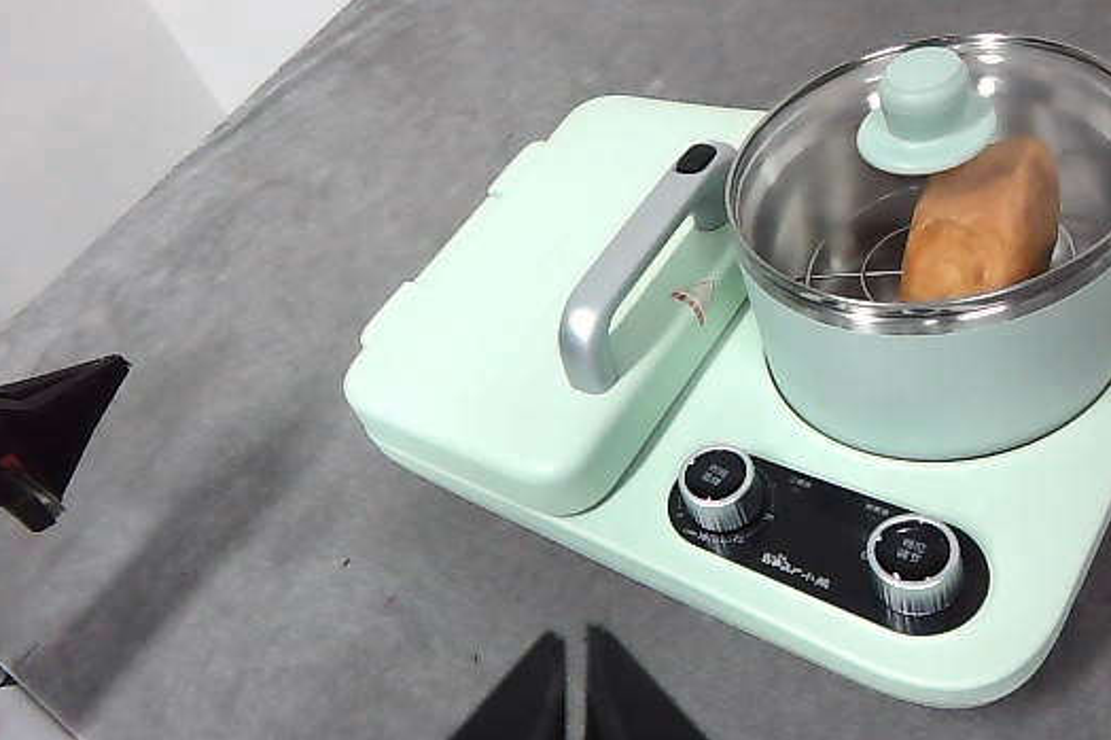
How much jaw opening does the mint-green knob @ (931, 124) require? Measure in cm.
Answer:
Approximately 4.4 centimeters.
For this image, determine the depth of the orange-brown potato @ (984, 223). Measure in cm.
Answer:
Approximately 36.0 centimeters.
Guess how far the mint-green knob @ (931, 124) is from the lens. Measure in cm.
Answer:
Approximately 34.6 centimeters.
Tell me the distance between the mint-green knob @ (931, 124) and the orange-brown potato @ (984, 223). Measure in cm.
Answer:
Approximately 4.3 centimeters.
